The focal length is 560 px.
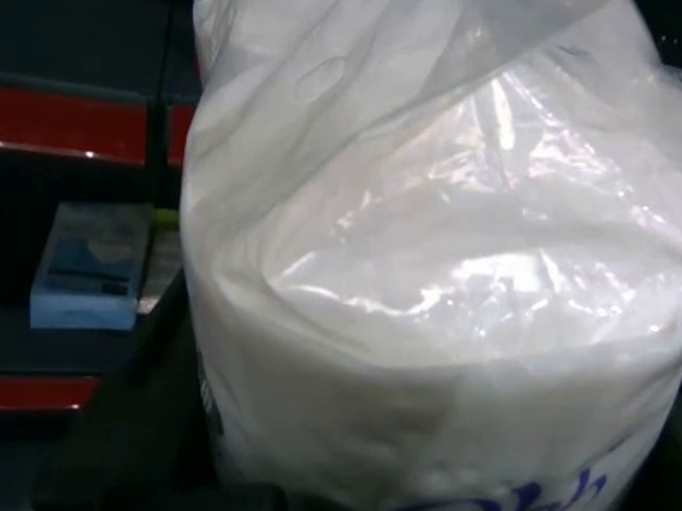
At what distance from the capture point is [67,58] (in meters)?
0.375

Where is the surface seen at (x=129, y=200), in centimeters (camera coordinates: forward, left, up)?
(79.2, 29.6, 7.7)

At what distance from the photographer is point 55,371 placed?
672 mm

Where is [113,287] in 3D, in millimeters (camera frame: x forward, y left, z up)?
(706, 281, -40)

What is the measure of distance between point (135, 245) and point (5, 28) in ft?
1.321

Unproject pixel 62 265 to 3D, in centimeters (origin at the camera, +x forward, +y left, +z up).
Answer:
(70.4, 34.4, -1.2)

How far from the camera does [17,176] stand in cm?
77.5

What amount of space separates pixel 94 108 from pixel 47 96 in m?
0.028

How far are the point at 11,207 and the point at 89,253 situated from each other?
0.143 m

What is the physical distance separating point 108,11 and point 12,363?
0.445 meters

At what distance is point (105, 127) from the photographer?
0.370 m

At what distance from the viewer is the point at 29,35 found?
0.381 m

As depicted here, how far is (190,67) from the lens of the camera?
40.2 centimetres

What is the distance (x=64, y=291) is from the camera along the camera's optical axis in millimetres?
686

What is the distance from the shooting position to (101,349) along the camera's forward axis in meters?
0.698

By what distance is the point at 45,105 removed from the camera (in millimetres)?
359
